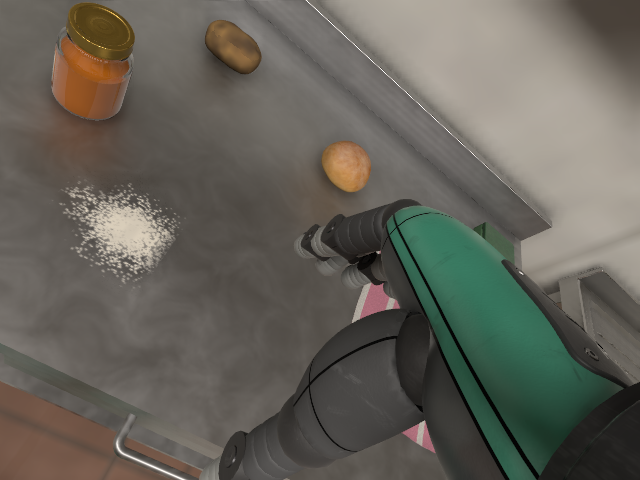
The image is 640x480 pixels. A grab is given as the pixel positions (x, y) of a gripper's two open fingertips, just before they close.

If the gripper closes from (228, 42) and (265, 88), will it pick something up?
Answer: No

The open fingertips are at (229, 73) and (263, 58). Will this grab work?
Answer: Yes

